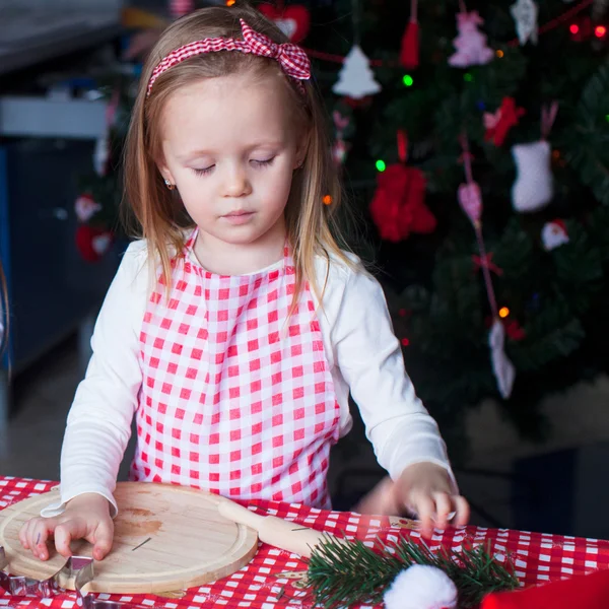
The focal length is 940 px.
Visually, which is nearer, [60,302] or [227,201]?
[227,201]

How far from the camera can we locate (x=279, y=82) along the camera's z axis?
1.08m

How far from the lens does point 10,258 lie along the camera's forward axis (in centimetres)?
318

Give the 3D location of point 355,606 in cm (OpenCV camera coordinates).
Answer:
(4, 26, 80)

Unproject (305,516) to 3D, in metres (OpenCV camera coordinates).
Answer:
(0.00, 0.22, 0.97)

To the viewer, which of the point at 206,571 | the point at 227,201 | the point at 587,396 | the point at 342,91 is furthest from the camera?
the point at 587,396

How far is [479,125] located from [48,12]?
7.74 ft

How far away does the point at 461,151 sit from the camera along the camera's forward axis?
8.13 ft

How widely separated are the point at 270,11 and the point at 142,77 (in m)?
1.31

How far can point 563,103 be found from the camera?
8.07ft

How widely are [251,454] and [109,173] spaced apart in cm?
198

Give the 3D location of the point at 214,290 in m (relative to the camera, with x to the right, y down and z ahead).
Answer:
(-0.11, -0.02, 1.18)

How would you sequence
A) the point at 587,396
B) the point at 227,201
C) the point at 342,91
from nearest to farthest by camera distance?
the point at 227,201
the point at 342,91
the point at 587,396

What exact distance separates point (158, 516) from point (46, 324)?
267 centimetres

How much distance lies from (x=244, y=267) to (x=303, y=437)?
0.23 metres

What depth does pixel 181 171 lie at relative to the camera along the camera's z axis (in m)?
1.06

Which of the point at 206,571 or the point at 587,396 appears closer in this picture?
the point at 206,571

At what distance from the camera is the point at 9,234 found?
3.17 meters

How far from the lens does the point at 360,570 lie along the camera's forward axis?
2.66 ft

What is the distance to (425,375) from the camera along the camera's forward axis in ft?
9.69

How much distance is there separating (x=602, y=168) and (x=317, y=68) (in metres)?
0.78

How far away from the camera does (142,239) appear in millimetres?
1279

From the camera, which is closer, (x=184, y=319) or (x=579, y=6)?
(x=184, y=319)
